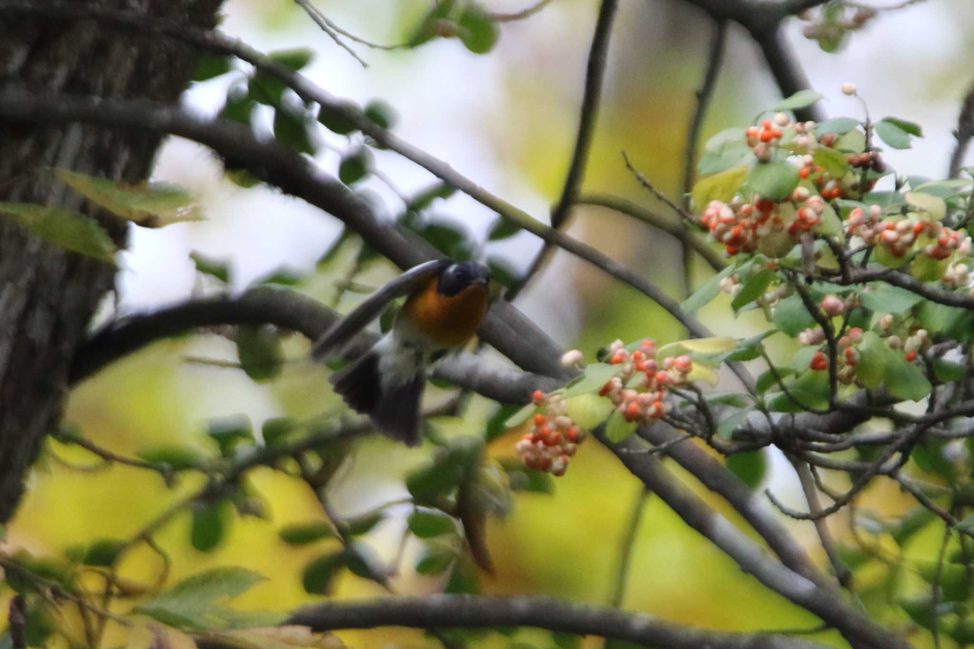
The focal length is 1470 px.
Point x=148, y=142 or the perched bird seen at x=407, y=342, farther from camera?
I'd go with the perched bird seen at x=407, y=342.
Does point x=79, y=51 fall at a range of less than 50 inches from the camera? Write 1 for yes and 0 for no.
1
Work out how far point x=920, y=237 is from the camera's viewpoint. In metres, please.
About 0.419 metres.
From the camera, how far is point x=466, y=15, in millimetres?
Roughly 582 millimetres.
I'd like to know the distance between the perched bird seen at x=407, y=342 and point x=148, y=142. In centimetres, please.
I get 17.0 centimetres.
